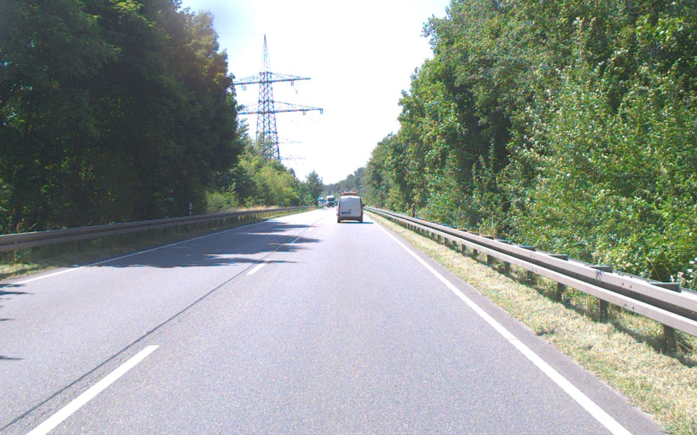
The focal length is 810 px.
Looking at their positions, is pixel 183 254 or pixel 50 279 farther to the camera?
pixel 183 254

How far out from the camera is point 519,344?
28.2 ft

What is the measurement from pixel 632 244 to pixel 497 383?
19.9 ft

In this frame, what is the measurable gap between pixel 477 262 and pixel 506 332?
890 centimetres

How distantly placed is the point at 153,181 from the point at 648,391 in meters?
36.6

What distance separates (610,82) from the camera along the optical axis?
19.0 meters

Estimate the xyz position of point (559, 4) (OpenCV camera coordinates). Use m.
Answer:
(5.03, -4.84, 19.08)

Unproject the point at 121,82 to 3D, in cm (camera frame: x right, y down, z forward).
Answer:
(-766, -436, 2730)

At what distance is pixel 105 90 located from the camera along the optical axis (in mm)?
29000

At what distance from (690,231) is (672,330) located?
227 inches

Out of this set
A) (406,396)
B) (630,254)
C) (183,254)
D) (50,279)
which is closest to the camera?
(406,396)

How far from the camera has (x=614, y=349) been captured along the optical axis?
7.96 m

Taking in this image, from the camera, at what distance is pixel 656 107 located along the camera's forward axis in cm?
1582

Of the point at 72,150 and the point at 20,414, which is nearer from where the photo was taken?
the point at 20,414

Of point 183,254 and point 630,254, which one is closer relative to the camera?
point 630,254

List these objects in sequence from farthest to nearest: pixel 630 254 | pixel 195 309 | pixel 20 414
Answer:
pixel 630 254 > pixel 195 309 > pixel 20 414

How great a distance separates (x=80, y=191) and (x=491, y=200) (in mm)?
16471

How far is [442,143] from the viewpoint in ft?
123

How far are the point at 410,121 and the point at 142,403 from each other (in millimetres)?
51844

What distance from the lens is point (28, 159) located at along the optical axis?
80.3 ft

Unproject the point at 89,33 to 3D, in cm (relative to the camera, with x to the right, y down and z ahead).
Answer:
(-725, -492, 2260)

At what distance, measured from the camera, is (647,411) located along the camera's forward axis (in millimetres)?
5890

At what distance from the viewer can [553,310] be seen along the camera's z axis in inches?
412
